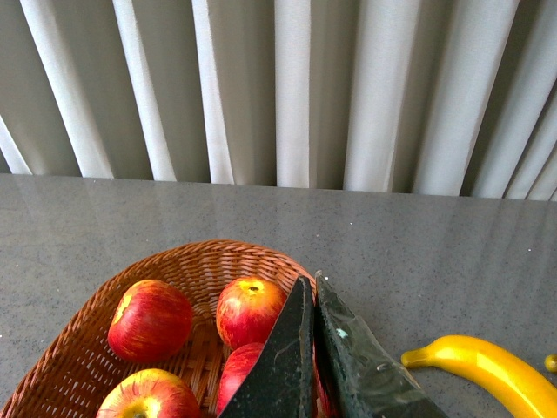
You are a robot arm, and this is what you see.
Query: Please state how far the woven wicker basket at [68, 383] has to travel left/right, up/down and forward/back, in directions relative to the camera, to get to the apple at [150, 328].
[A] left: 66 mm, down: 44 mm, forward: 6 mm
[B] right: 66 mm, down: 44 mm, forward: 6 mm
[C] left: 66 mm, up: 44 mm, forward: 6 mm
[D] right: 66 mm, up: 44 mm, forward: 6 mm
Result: [D]
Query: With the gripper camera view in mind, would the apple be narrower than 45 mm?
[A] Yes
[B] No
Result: [B]
